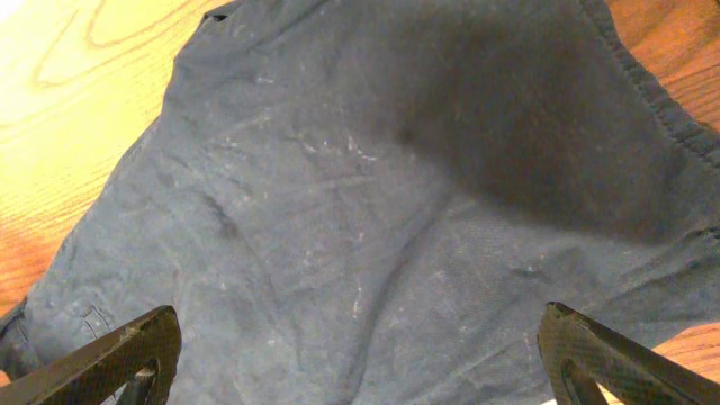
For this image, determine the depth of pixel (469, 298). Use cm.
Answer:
20.1 cm
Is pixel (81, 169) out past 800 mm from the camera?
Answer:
no
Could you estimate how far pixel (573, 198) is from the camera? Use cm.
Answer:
18.5 cm
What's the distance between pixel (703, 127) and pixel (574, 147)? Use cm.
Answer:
5.2 cm
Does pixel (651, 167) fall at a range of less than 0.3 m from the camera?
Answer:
yes
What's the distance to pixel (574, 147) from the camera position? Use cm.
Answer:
18.6 cm
